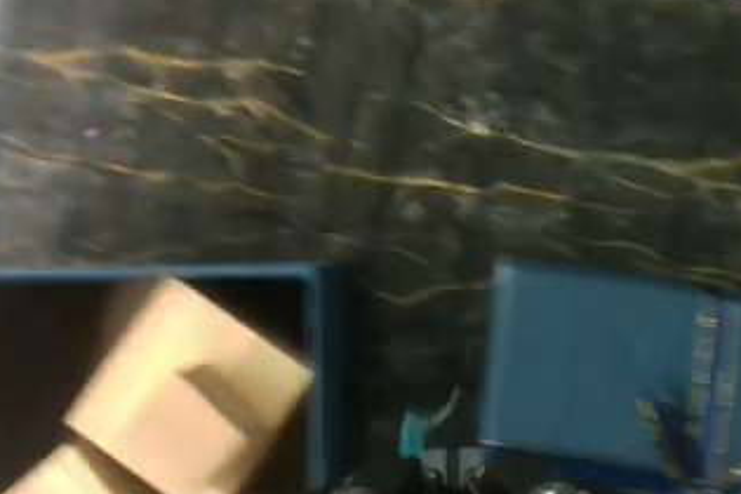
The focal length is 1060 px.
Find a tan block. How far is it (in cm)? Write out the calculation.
Location: (191, 396)
Edges: (130, 470), (233, 318)
Size in pixels = √((233 − 130)² + (470 − 318)²) = 184 px
True size ≈ 5.7 cm
Distance from the camera = focal length × true size ÷ size in pixels = 1060 × 5.7 ÷ 184 = 32.8 cm
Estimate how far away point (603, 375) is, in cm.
38.2
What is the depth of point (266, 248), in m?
0.420
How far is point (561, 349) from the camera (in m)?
0.382
